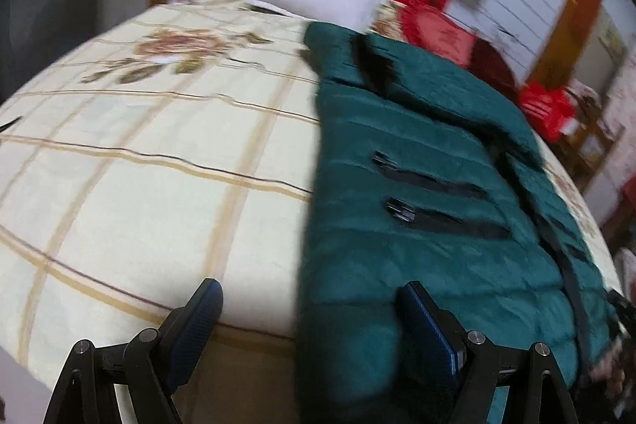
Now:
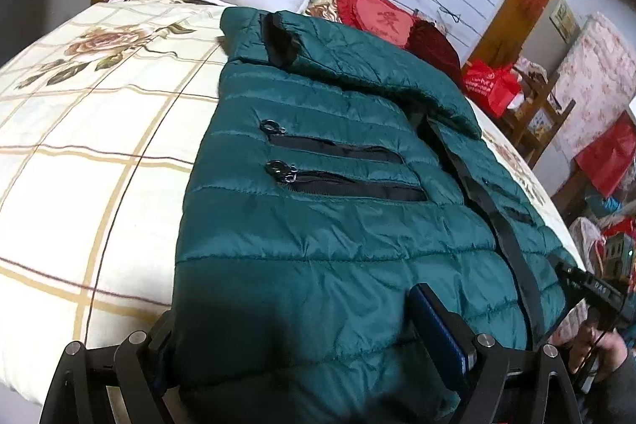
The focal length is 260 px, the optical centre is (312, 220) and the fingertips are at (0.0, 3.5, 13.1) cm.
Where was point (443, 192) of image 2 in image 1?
[522, 231]
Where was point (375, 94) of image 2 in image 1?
[459, 126]
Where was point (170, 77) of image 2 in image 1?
[261, 91]
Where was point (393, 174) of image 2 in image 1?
[484, 212]
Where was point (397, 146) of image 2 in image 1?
[484, 183]
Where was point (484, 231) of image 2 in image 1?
[554, 270]
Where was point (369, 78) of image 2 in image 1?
[457, 111]
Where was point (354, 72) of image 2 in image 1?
[445, 104]
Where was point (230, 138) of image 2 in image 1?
[348, 169]
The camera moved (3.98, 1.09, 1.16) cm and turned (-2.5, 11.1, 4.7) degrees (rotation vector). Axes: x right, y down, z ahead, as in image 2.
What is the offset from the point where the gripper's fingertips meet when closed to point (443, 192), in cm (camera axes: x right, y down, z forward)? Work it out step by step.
In image 1: (522, 231)
Lens distortion: too large to triangulate
Estimated depth ≈ 18.3 cm
Right of the camera ≈ 10.2 cm
Down from the camera ≈ -2.2 cm
From the fingertips = (right, down, depth) - fingertips = (10.2, -2.2, 18.3) - (0.0, 3.5, 13.1) = (10.2, -5.7, 5.2) cm
Is that point where the fingertips would close? no
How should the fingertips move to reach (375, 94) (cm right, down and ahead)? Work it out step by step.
In image 1: (459, 126)
Lens distortion: too large to triangulate
Estimated depth ≈ 27.4 cm
Right of the camera ≈ 7.4 cm
Down from the camera ≈ -14.7 cm
From the fingertips = (right, down, depth) - fingertips = (7.4, -14.7, 27.4) - (0.0, 3.5, 13.1) = (7.4, -18.2, 14.3) cm
Is that point where the fingertips would close? no
